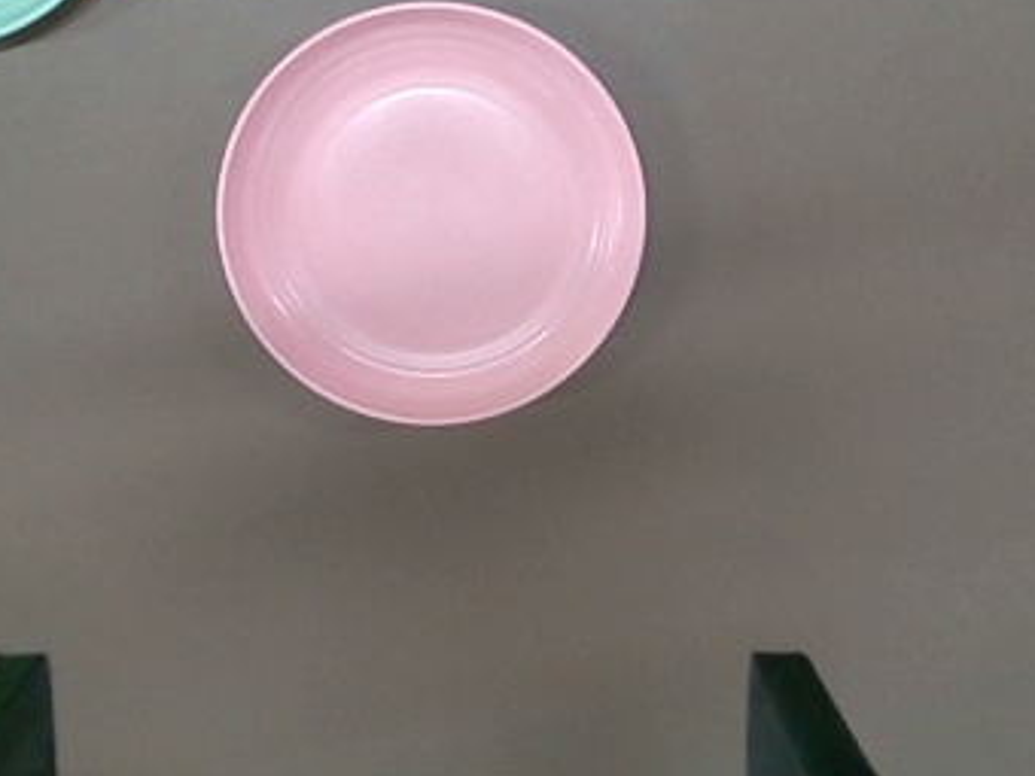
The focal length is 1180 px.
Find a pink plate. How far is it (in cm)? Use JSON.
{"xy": [430, 184], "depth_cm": 56.3}
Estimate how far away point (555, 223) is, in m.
0.565
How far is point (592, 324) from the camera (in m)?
0.556
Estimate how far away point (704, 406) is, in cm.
58.6
